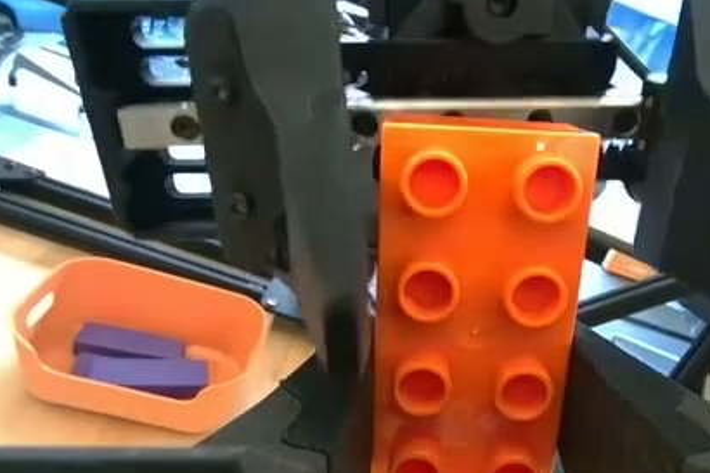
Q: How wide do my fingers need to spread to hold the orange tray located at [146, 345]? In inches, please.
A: 4.4 inches
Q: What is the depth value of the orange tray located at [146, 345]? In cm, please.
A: 43.2 centimeters
